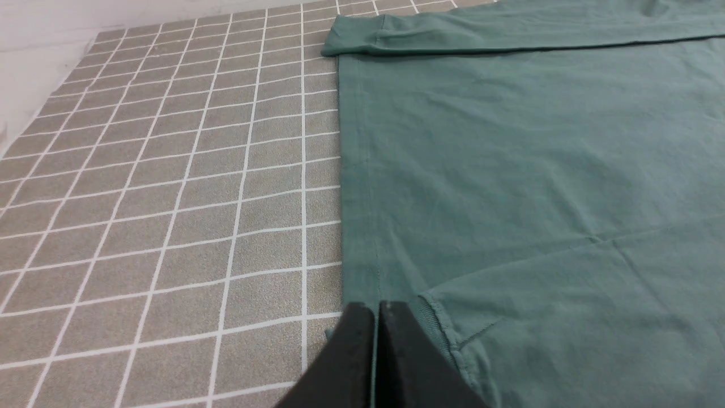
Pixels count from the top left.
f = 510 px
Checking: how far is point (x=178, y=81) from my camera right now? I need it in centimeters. roughly 55.0 centimetres
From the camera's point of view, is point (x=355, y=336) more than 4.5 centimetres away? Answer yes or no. yes
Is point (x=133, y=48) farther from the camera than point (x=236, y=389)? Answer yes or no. yes
